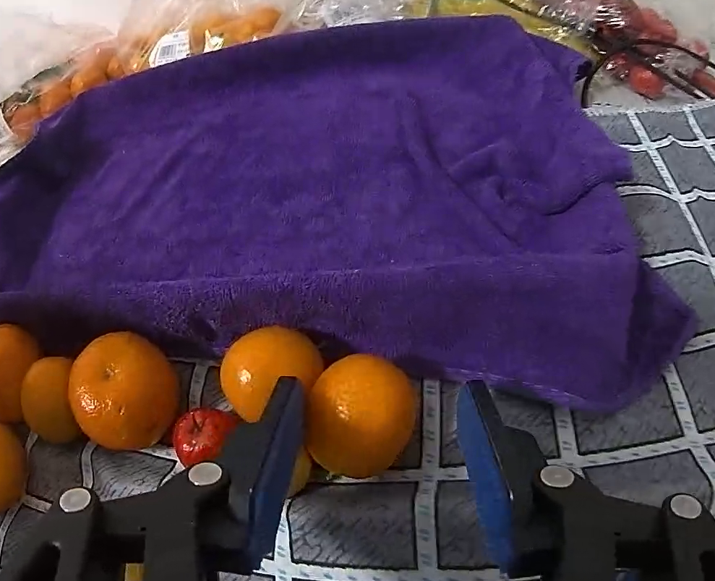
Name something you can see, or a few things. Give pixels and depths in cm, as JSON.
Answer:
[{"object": "purple towel", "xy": [299, 190], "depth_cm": 20.8}, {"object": "small red fruit", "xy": [199, 433], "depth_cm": 12.8}]

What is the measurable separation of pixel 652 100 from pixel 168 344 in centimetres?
29.3

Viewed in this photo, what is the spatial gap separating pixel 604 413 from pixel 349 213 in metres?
0.130

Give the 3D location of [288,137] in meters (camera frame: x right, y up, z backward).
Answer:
(-0.039, 0.086, -0.238)

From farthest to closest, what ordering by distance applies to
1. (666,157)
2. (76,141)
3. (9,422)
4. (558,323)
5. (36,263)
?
(76,141) > (36,263) > (666,157) > (9,422) > (558,323)

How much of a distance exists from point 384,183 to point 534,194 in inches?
2.67

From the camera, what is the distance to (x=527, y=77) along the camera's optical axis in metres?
0.200

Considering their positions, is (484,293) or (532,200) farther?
(532,200)

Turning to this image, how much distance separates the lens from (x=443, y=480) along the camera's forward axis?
12.1 centimetres

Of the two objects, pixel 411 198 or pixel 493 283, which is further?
pixel 411 198

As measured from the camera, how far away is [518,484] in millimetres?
74

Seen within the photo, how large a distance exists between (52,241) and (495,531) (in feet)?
0.905

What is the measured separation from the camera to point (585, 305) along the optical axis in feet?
0.385

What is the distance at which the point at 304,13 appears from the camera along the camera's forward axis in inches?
11.23

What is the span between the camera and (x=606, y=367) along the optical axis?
0.389 ft

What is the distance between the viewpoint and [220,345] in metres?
0.150

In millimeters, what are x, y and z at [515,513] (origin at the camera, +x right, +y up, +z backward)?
(27, -40, -68)

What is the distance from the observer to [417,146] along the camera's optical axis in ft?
0.689
